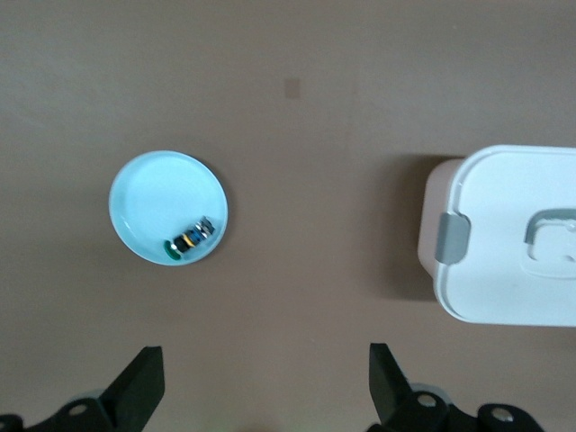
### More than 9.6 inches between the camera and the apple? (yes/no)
I can't find the apple in this picture.

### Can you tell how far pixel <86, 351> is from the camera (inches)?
24.8 inches.

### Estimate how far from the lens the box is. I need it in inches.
17.7 inches.

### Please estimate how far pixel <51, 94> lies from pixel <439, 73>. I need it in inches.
23.9 inches.

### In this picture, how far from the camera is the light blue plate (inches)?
22.6 inches.

